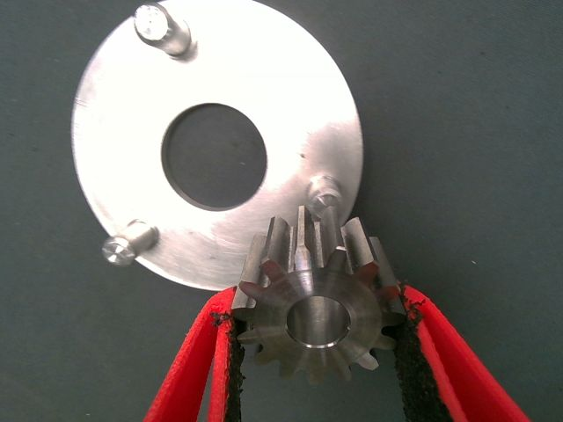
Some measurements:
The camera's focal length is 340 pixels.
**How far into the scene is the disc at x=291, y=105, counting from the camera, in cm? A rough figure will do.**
Maybe 15 cm.

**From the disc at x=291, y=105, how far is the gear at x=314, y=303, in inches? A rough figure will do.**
About 4 in, straight-line.

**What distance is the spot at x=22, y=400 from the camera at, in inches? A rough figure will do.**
Depth: 9 in.

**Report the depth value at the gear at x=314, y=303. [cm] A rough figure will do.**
The camera is 8 cm from the gear at x=314, y=303.

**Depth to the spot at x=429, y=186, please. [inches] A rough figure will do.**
6 in or so.

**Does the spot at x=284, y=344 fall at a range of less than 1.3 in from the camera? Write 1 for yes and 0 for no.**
0

